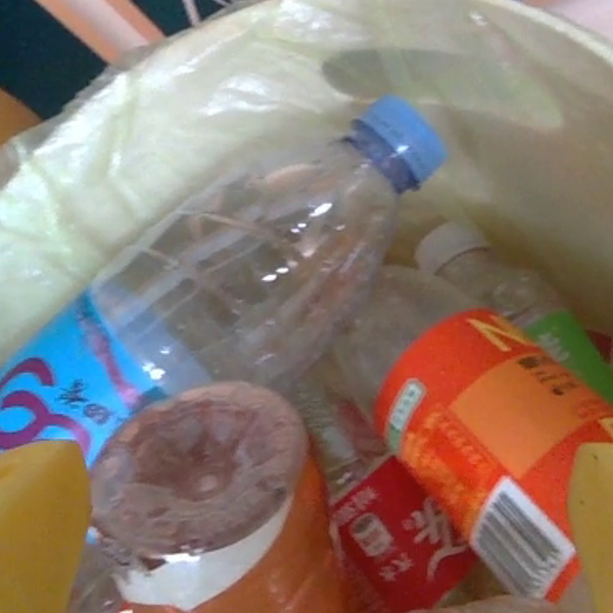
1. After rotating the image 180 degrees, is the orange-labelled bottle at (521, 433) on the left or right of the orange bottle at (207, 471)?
Left
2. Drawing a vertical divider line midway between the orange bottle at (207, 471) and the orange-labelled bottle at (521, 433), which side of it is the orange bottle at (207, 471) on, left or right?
Left
